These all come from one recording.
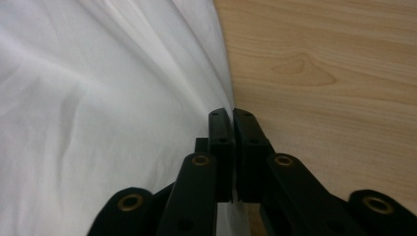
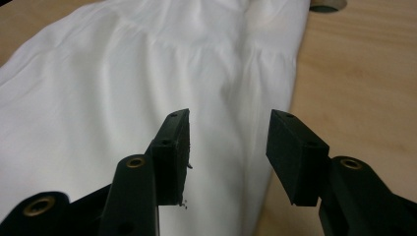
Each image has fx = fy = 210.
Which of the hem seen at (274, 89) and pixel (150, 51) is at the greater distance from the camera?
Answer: pixel (150, 51)
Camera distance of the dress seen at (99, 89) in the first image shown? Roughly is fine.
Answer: roughly 0.12 m
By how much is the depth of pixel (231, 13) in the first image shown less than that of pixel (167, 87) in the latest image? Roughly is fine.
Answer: 0.05 m
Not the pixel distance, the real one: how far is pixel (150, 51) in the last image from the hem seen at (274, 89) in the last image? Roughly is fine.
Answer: roughly 0.15 m
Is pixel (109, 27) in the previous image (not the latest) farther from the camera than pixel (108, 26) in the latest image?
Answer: no
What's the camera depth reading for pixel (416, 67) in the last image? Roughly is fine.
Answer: roughly 0.18 m
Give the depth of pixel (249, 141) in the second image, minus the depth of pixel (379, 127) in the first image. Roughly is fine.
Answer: 0.05 m
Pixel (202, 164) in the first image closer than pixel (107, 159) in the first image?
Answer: yes
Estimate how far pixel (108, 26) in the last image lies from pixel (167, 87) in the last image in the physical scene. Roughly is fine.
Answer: roughly 0.18 m
